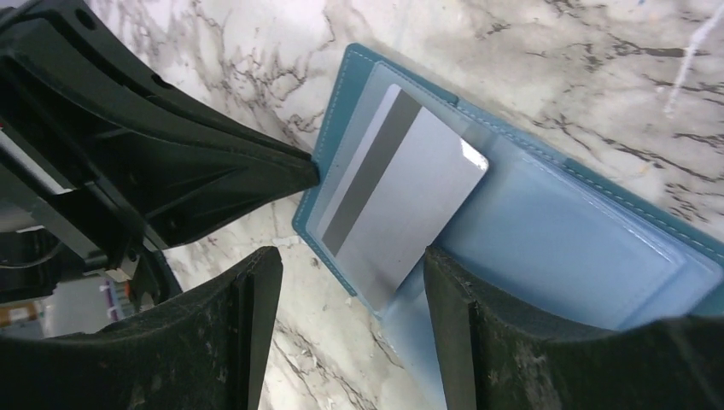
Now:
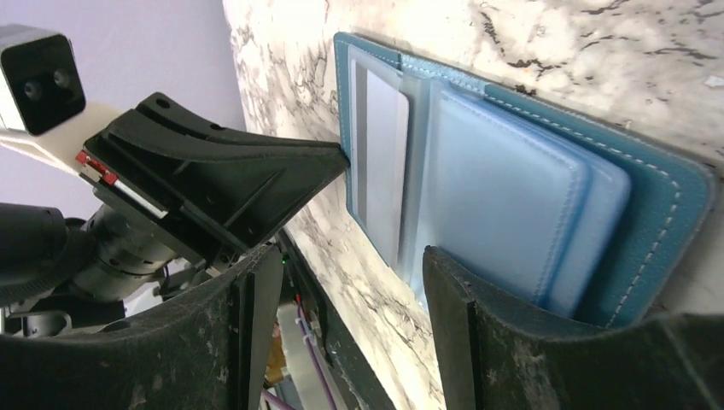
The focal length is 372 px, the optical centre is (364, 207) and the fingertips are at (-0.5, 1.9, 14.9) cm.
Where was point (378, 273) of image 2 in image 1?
[285, 303]
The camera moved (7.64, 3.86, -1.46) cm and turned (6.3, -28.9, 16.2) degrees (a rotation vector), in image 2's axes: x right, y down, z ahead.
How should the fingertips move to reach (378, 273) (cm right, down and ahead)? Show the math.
Same point in image 1: (285, 303)
Lens distortion: small
Corrected for the turn = (285, 303) rotated by (-6.3, 28.9, -16.2) degrees = (515, 345)
Shift in x = 515 - 378 = 137 px
Pixels from centre = 515 - 364 = 151 px
Depth = (focal length * move right - pixels from centre * move ahead) / shift = (372 * 7.64 - 151 * (-1.46)) / 137 = (2842.08 - (-220.46)) / 137 = 3062.54 / 137 = 22.4 cm
Right of the camera = (x - centre x) * depth / focal length = (378 - 364) * 22.4 / 372 = 0.8 cm
Down from the camera = (y - centre y) * depth / focal length = (273 - 207) * 22.4 / 372 = 4.0 cm
From the fingertips = (right, down, depth) - fingertips = (0.8, 4.0, 22.4) - (-0.5, 1.9, 14.9) = (1.3, 2.1, 7.5) cm
Would closing now pinch that exact spot? no
